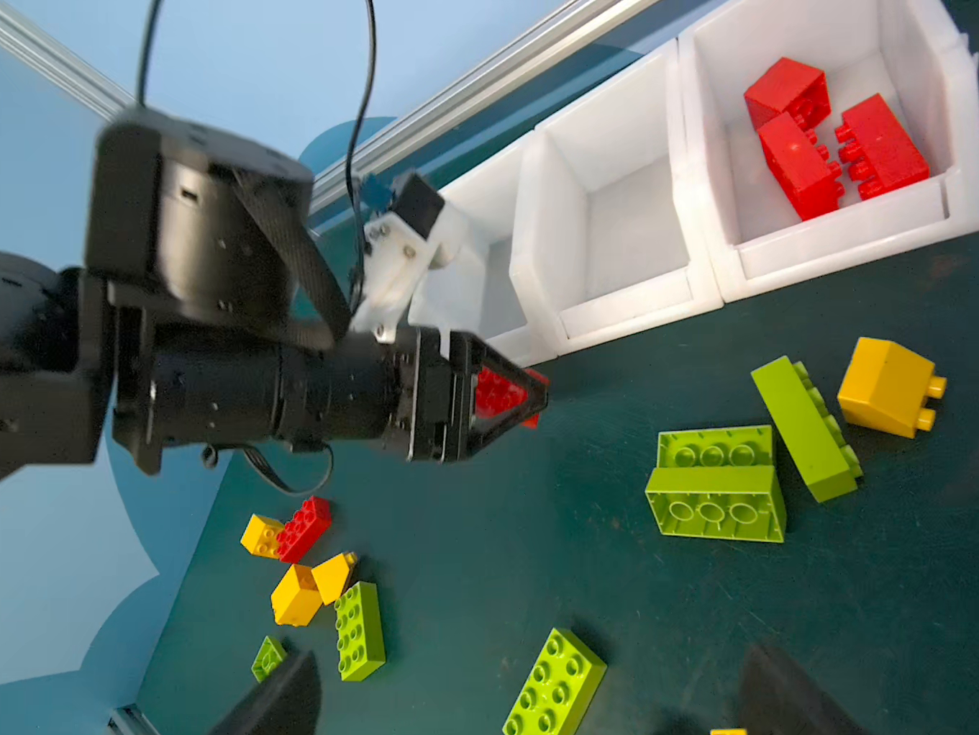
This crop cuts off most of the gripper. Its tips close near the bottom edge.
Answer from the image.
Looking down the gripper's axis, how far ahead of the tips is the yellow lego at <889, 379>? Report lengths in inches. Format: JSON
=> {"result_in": 5.9}
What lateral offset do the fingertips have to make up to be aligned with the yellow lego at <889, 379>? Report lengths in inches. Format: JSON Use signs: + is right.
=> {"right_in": 6.8}
